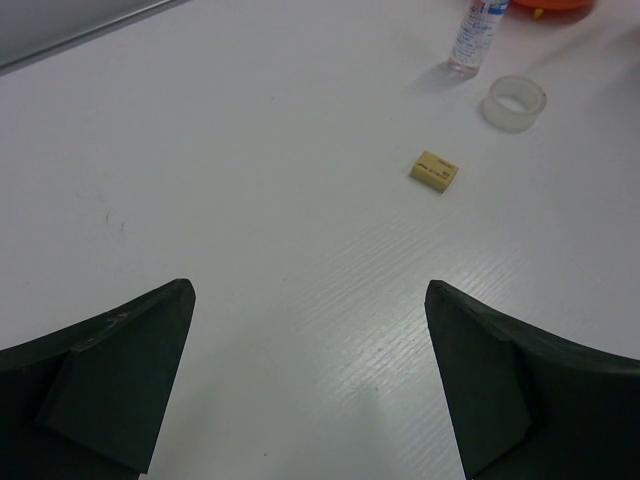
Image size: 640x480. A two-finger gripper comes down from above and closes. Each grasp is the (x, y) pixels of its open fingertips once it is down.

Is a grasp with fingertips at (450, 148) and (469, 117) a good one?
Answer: No

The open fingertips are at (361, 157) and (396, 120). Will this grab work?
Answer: No

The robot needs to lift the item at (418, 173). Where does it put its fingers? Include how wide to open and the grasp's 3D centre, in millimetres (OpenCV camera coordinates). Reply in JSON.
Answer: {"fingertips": [[419, 191], [445, 157]], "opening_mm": 43, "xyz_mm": [91, -59, 323]}

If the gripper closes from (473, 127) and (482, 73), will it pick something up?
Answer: No

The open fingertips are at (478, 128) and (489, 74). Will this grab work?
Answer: No

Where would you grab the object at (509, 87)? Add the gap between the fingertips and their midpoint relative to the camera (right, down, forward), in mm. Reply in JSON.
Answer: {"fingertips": [[469, 96], [553, 115]], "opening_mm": 77, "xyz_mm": [173, -128, 356]}

